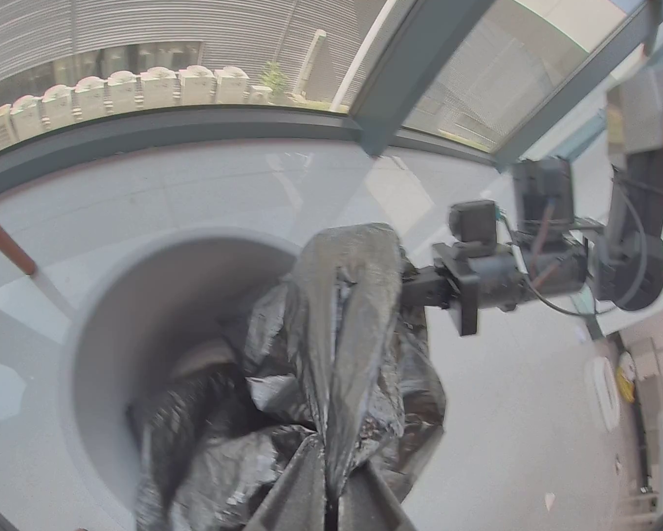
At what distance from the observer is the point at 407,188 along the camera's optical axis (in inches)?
33.90

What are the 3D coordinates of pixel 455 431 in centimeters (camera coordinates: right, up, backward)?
(27.2, -34.5, -44.0)

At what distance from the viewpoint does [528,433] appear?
1.759ft

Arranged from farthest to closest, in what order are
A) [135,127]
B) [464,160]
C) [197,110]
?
[464,160] > [197,110] > [135,127]

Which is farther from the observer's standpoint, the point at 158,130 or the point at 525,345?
the point at 525,345

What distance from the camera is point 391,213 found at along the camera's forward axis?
28.78 inches

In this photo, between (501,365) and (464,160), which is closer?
(501,365)

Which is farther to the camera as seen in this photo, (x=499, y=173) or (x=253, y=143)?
(x=499, y=173)

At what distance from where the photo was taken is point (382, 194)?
76.4 centimetres

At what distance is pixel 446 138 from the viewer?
4.226ft

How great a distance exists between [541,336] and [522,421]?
1.422 feet

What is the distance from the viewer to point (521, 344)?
722 millimetres

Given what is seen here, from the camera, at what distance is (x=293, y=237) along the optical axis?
20.75 inches

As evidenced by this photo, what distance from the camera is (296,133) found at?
72.7cm

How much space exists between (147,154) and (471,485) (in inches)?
40.73

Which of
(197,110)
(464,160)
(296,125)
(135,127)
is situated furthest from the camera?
(464,160)

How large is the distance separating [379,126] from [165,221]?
0.70 meters

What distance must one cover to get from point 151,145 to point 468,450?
39.26 inches

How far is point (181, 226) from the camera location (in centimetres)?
42.9

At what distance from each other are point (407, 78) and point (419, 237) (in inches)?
18.68

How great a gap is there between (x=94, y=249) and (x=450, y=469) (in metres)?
0.79

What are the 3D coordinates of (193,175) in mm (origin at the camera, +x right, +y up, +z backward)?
(-295, 202, -504)

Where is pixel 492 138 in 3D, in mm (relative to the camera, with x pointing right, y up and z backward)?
(1089, 900, -1514)
